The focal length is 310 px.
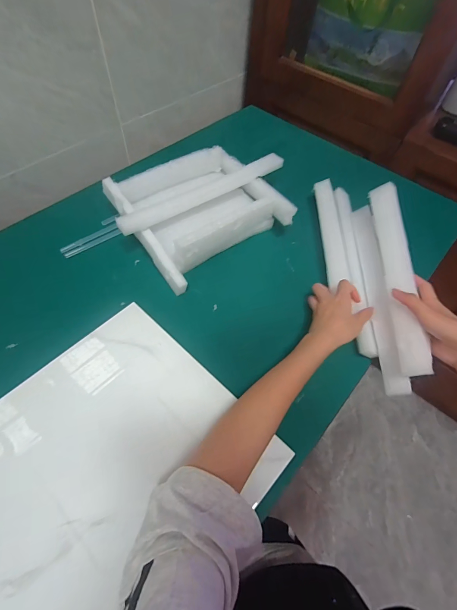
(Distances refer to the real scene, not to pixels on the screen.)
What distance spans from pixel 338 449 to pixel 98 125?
1.165 meters

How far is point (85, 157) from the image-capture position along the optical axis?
63.0 cm

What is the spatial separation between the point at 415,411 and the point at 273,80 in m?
1.187

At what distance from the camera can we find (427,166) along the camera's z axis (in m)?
0.659

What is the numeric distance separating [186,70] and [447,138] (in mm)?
579

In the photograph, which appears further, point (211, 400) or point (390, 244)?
point (390, 244)

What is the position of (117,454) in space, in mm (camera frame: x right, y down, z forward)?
(-126, 171, 349)

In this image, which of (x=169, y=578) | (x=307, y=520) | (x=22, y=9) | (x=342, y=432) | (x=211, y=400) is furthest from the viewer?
(x=342, y=432)

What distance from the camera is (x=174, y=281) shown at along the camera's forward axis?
1.505 feet

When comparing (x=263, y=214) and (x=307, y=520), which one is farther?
(x=307, y=520)

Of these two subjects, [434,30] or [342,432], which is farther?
[342,432]

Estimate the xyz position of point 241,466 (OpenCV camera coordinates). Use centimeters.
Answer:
(1.2, 14.5, 27.7)

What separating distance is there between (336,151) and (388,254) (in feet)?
1.238

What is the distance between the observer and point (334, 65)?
2.469 feet

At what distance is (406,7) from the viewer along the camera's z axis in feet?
2.022

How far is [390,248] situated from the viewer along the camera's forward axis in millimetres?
443

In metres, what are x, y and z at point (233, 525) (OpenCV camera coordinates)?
(0.004, 0.168, 0.234)

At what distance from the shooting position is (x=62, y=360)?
1.306ft

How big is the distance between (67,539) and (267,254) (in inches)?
17.96

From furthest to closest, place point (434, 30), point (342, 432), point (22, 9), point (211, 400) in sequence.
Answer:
1. point (342, 432)
2. point (434, 30)
3. point (22, 9)
4. point (211, 400)

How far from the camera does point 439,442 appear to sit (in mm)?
1087

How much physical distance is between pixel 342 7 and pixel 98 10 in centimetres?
50.5

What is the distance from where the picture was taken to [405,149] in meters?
0.672
